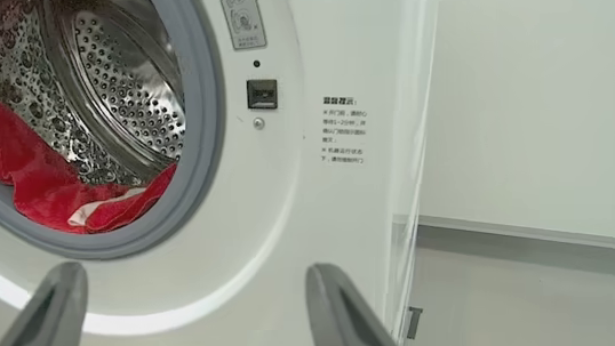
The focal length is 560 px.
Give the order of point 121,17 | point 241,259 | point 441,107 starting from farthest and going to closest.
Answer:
1. point 441,107
2. point 121,17
3. point 241,259

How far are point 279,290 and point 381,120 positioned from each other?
155 mm

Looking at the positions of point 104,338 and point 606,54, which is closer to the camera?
point 104,338

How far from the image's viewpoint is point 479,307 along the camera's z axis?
927 millimetres

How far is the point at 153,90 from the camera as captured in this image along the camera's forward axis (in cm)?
81.4

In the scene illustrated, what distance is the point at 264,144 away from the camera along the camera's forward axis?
432 mm

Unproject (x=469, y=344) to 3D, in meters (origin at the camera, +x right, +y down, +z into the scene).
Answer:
(0.229, 0.248, 0.843)

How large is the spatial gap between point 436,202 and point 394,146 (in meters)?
0.656

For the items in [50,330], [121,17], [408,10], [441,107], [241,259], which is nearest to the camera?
[50,330]

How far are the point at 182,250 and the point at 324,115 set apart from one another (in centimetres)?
17.7

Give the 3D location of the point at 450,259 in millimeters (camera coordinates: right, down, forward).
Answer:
(252, 160, 1076)

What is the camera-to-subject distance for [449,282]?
39.37 inches

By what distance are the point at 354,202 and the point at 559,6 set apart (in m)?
0.623

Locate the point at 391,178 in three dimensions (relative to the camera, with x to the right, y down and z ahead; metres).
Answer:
(0.054, 0.005, 0.407)

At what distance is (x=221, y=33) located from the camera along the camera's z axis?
0.415m

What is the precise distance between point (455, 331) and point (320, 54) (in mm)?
610

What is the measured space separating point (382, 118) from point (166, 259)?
224mm

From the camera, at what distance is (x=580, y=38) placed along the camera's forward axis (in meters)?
0.910

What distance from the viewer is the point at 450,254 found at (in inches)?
42.92

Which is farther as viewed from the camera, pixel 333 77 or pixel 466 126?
pixel 466 126

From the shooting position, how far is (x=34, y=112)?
2.442 feet

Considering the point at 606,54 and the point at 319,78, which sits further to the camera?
the point at 606,54

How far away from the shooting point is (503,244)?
1101mm
